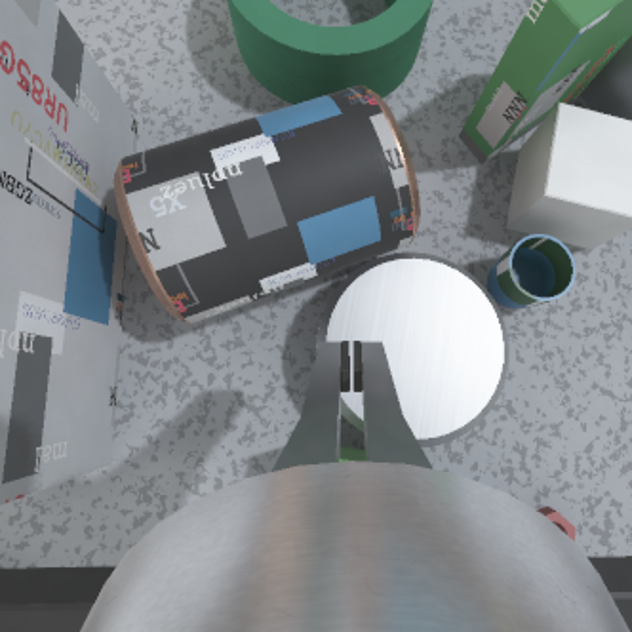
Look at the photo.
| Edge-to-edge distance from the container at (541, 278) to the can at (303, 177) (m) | 0.044 |
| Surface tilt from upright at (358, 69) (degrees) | 0 |
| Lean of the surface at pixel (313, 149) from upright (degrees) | 87 |
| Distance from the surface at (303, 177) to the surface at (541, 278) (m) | 0.138 |
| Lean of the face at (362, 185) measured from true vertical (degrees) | 63 |
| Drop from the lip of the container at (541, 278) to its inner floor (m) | 0.029 |
